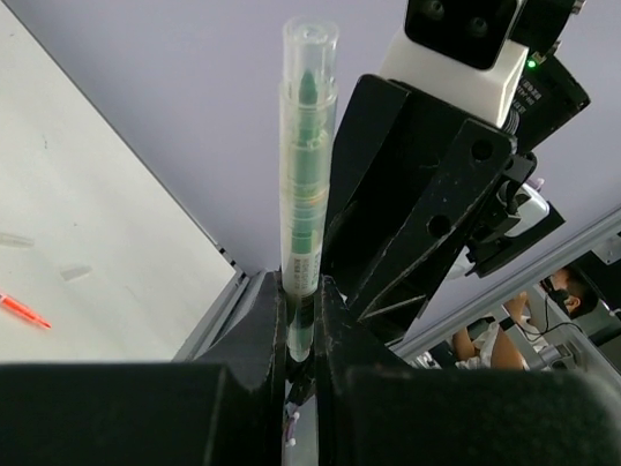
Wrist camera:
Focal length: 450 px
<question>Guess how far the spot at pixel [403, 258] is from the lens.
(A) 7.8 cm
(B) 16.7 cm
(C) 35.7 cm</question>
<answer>(B)</answer>
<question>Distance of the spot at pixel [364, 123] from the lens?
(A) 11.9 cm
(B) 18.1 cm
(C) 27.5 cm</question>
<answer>(B)</answer>
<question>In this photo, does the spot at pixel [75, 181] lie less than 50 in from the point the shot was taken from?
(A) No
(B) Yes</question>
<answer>(B)</answer>
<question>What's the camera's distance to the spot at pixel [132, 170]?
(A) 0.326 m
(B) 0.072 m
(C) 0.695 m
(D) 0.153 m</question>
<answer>(C)</answer>
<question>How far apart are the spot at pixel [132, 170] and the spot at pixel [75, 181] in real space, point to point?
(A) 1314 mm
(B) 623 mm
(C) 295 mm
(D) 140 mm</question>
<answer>(D)</answer>
